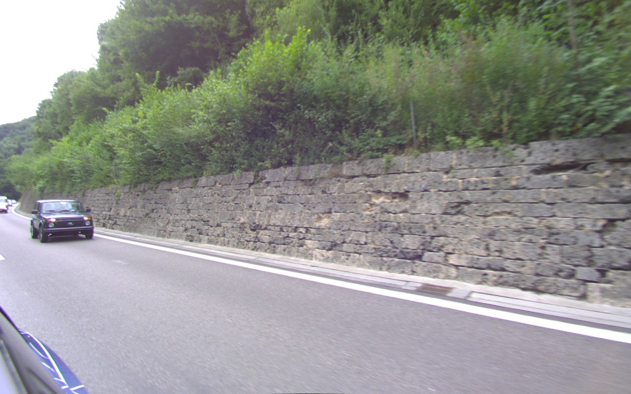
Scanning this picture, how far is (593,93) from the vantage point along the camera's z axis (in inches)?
195

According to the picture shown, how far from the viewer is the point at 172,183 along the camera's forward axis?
13258 mm

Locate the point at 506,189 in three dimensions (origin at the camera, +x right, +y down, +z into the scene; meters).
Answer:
(3.13, -0.10, 5.23)

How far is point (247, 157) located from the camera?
10200 millimetres

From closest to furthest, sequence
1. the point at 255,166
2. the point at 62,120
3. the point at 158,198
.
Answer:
the point at 255,166
the point at 158,198
the point at 62,120

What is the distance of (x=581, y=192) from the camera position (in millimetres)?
4608

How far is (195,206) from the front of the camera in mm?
11477

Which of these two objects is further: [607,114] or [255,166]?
[255,166]

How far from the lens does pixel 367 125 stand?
7.58 m

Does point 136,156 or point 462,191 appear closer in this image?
point 462,191

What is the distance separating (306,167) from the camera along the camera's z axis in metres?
8.33

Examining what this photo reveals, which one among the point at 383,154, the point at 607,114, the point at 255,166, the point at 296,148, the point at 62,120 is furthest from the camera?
the point at 62,120

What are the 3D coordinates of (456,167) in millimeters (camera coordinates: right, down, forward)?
(2606, -493, 5834)

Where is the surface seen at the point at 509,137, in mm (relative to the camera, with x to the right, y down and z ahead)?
(3519, -1002, 5787)

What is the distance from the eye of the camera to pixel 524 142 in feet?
18.0

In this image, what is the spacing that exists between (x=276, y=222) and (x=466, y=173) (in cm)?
469

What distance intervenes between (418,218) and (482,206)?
111cm

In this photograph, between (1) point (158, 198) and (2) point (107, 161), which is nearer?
(1) point (158, 198)

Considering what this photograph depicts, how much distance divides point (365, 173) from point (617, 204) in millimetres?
4040

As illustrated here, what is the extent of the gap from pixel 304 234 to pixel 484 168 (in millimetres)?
4060

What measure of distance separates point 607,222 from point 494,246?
139 centimetres

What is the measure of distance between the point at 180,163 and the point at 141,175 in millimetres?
4788

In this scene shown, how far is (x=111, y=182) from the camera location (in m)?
19.5
